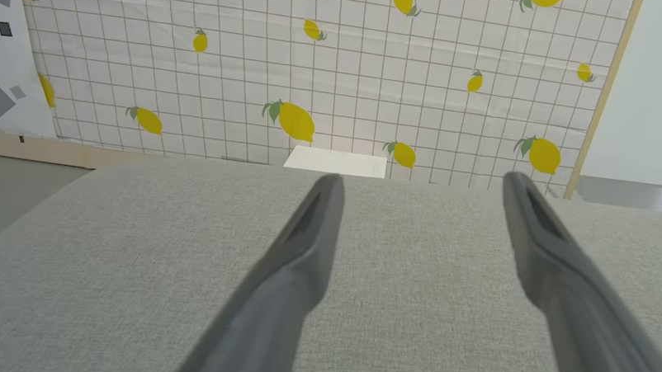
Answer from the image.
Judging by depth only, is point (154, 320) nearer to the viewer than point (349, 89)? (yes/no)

Yes.

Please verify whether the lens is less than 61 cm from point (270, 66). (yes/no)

No.

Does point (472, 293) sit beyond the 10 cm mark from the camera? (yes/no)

Yes.

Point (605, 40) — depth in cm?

71.2 cm.

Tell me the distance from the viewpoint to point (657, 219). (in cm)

38.3 cm.

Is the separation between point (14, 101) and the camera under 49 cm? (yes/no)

No.

